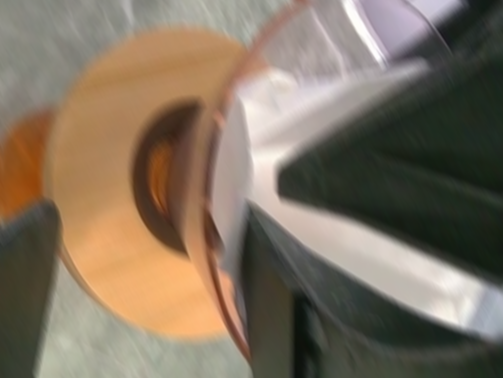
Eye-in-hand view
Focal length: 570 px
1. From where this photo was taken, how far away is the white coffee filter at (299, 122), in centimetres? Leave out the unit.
14.0
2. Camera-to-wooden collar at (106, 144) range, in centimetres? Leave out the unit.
19.7
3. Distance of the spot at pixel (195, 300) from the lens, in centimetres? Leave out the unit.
21.7
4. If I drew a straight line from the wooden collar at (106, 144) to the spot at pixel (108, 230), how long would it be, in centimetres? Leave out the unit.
3.0
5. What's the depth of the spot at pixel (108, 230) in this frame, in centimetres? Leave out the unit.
19.6
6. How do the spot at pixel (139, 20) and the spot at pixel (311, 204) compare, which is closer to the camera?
spot at pixel (311, 204)
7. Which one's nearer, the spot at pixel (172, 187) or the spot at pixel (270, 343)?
spot at pixel (270, 343)
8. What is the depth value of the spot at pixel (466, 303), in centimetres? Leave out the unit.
17.3
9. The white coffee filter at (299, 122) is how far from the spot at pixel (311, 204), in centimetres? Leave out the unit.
2.4
